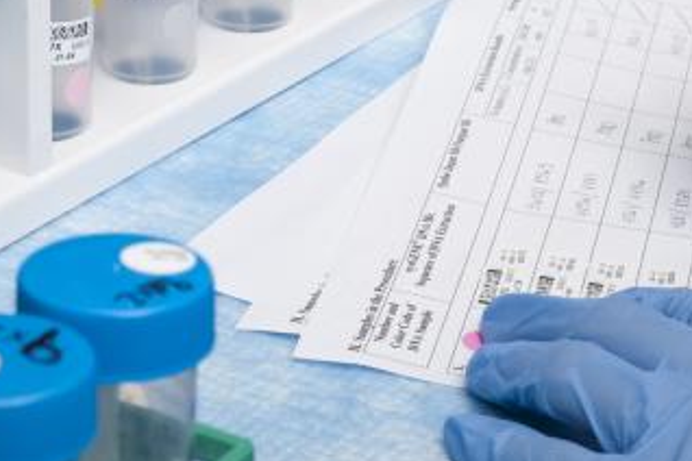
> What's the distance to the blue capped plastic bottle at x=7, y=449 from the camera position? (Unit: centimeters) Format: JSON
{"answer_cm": 50.9}
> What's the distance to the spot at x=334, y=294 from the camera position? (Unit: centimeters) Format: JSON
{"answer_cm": 70.3}
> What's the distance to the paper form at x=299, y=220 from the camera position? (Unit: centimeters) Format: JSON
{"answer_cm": 73.4}
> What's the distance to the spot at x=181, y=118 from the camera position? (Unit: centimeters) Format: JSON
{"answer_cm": 76.9}
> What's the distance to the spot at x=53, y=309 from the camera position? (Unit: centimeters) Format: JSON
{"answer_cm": 53.2}
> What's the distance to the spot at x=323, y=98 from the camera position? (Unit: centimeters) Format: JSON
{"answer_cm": 80.7}
